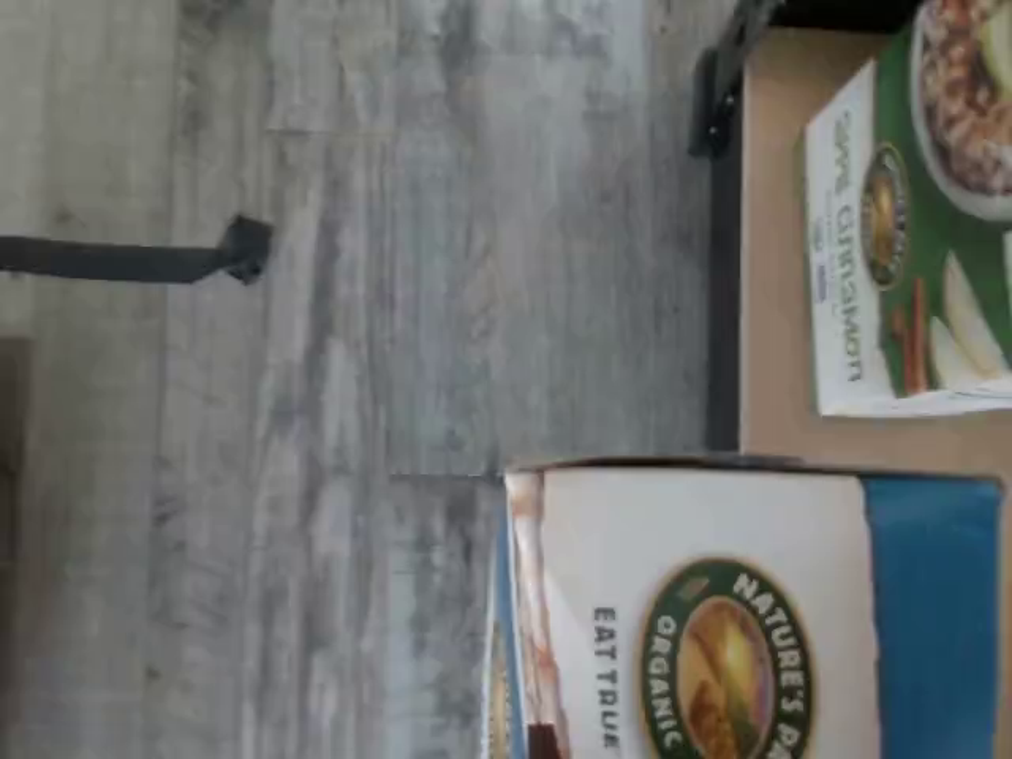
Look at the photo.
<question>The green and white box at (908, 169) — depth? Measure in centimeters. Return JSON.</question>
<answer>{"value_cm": 31.1}</answer>
